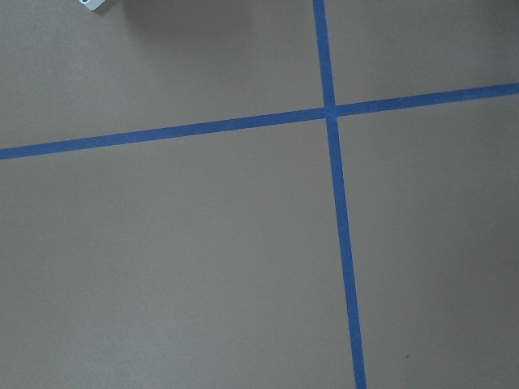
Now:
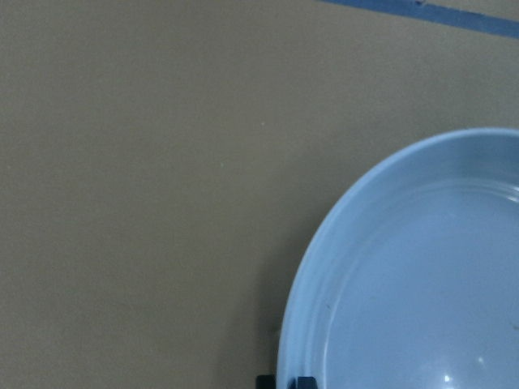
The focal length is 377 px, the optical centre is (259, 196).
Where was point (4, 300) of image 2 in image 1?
[455, 269]
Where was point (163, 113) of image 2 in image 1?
[507, 170]
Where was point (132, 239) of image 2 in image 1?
[505, 233]
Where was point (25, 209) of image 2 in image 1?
[454, 229]
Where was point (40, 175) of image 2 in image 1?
[457, 213]
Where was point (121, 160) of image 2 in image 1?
[492, 197]
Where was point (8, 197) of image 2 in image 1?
[446, 225]
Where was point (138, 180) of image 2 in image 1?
[501, 205]
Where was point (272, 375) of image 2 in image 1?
out of view
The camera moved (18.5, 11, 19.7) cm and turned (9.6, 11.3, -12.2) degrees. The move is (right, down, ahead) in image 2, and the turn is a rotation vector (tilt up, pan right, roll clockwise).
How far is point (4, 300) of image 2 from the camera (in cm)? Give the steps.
In image 1: (455, 269)
Lens distortion: small
With the camera's turn undone = (455, 269) rotated by (-9.6, -11.3, 12.2) degrees = (351, 361)
Disparity in x = 351 − 4 = 347 px
Pixels from centre = 351 − 259 = 92 px
Depth = (focal length × move right − pixels from centre × move ahead) ÷ disparity = (377 × 18.5 − 92 × 19.7) ÷ 347 = (6974.5 − 1812.4) ÷ 347 = 5162.1 ÷ 347 = 14.9 cm
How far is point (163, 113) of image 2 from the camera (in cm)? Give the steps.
In image 1: (507, 170)
Lens distortion: small
With the camera's turn undone = (507, 170) rotated by (-9.6, -11.3, 12.2) degrees = (408, 274)
Disparity in x = 408 − 163 = 245 px
Pixels from centre = 408 − 259 = 149 px
Depth = (focal length × move right − pixels from centre × move ahead) ÷ disparity = (377 × 18.5 − 149 × 19.7) ÷ 245 = (6974.5 − 2935.3) ÷ 245 = 4039.2 ÷ 245 = 16.5 cm
